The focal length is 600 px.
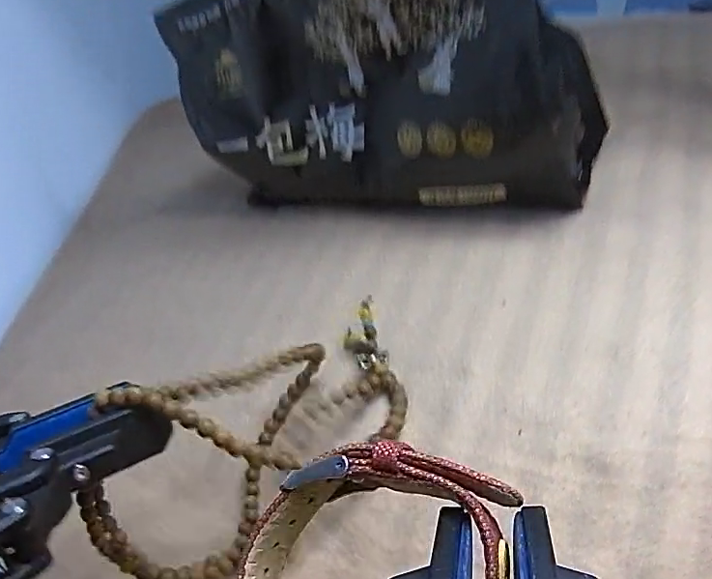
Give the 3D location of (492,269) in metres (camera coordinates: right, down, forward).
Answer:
(0.061, -0.010, 0.265)

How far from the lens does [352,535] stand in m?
0.209

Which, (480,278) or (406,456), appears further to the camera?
(480,278)

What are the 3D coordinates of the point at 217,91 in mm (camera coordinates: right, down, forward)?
(-87, -119, 340)

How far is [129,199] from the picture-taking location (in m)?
0.518

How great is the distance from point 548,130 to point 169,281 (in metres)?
0.261

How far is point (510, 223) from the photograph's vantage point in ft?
0.919

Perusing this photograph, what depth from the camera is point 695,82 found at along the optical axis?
0.297 metres

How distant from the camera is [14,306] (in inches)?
19.81

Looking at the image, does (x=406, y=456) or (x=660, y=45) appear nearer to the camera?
(x=406, y=456)

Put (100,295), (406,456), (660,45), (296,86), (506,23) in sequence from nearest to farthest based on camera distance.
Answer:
(406,456), (506,23), (296,86), (660,45), (100,295)

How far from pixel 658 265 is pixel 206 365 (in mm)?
230

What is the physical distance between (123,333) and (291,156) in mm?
160

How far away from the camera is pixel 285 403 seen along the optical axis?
26.5cm

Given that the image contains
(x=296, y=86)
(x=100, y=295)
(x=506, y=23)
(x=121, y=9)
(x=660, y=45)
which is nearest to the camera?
(x=506, y=23)

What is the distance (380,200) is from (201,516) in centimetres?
18.8

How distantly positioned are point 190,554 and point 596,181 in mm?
260

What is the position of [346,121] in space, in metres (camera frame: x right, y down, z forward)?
(-0.008, -0.087, 0.304)

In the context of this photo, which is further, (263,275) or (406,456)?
(263,275)

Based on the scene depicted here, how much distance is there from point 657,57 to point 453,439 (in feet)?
0.923

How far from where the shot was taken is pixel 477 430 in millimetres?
214

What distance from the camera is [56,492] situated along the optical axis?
0.142m

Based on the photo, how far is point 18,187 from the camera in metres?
0.504
